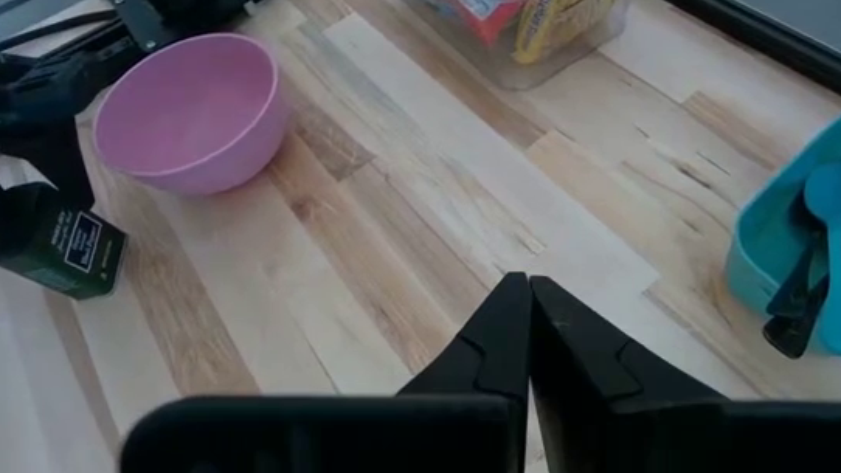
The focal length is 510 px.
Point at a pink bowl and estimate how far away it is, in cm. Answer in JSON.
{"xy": [193, 113], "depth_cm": 45.3}
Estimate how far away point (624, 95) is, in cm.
44.0
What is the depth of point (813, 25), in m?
1.591
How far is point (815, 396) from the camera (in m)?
0.301
